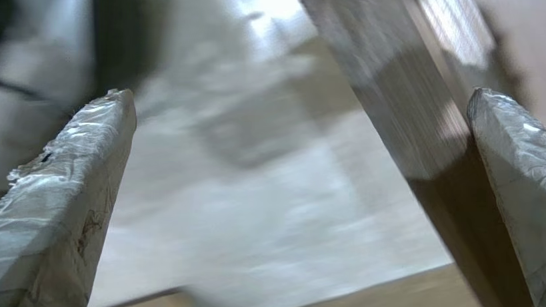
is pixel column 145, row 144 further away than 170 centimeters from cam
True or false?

false

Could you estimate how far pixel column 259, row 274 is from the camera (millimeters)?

roughly 796 millimeters

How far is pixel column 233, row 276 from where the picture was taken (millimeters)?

roughly 804 millimeters

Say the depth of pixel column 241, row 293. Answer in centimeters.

roughly 82.0 centimeters

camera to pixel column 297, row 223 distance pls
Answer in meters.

roughly 0.721 meters

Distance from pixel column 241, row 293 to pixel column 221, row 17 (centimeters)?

roughly 50.7 centimeters

